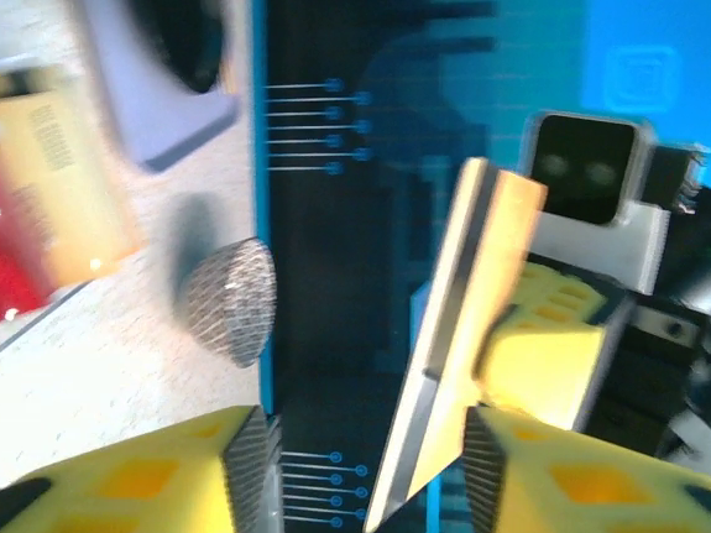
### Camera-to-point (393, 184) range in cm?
It's 65.2 centimeters away.

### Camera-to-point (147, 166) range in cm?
It's 36.9 centimeters away.

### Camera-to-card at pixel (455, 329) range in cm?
It's 11.2 centimeters away.

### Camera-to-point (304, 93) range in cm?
It's 65.0 centimeters away.

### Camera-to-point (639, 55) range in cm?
It's 57.0 centimeters away.

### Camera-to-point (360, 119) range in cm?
It's 64.4 centimeters away.

